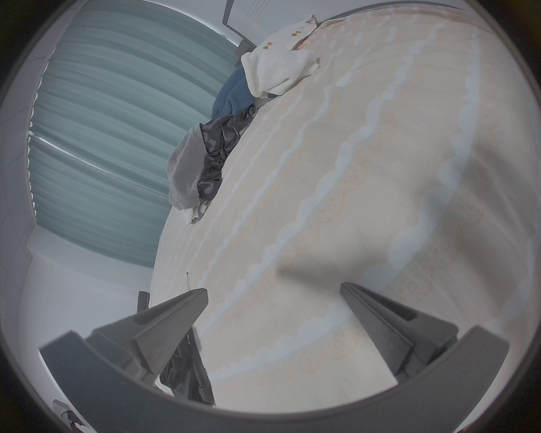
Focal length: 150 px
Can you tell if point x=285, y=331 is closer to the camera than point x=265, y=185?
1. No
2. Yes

2

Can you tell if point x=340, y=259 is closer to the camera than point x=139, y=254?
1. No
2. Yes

2

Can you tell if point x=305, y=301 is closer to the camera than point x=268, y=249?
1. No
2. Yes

2

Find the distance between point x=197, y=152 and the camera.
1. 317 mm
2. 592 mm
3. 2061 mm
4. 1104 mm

1

